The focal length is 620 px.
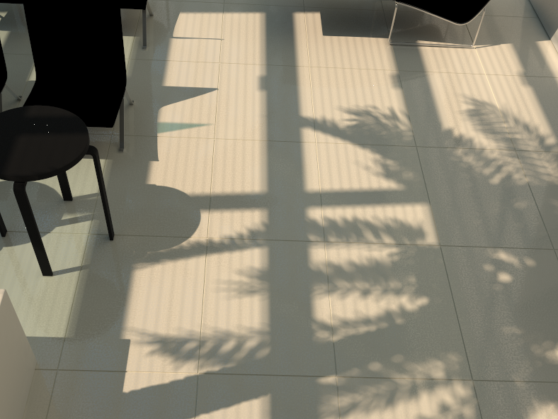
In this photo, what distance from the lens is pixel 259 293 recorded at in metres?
4.00

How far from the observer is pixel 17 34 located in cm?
620

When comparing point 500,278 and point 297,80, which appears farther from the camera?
point 297,80

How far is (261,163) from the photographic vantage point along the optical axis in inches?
197

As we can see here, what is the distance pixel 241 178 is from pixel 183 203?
521 mm

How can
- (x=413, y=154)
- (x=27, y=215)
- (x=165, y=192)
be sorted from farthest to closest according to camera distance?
(x=413, y=154), (x=165, y=192), (x=27, y=215)

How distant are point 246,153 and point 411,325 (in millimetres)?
2000

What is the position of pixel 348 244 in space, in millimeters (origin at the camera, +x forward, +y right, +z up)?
(4408, 485, -244)

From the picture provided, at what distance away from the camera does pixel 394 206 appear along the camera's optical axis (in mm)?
4739

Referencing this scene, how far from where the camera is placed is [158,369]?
3507 mm

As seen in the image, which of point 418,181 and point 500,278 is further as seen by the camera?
point 418,181

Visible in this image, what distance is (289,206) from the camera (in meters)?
4.66

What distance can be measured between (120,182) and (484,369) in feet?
9.50

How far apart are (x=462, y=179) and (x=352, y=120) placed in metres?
1.08

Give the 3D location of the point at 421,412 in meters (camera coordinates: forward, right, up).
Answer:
(3.41, 0.82, -1.15)

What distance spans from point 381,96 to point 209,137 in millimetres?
1622

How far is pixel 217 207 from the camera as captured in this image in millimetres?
4603

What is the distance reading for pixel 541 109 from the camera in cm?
583

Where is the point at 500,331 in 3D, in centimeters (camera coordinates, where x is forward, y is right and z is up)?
(391, 142, -77)

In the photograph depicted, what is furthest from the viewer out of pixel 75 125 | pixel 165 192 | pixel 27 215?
pixel 165 192

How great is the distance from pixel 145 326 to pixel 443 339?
186 cm

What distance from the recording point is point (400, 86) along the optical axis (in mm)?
5962

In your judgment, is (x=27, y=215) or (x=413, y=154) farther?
(x=413, y=154)
